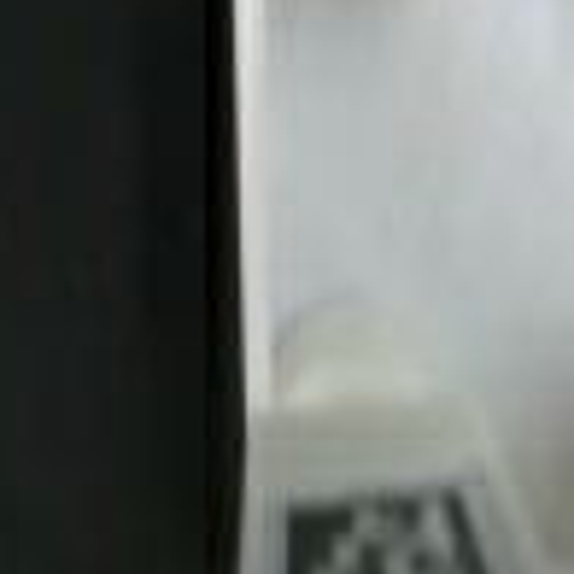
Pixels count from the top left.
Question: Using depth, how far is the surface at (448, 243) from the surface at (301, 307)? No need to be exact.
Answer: 3 cm

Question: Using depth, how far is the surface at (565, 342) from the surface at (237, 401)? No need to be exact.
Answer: 6 cm

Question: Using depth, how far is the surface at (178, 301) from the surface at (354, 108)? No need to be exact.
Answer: 4 cm

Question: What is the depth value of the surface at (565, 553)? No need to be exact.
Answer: 17 cm

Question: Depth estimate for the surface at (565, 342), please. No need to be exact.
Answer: 16 cm

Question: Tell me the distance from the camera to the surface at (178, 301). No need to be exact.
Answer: 16 cm

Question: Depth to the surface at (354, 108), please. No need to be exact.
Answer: 16 cm

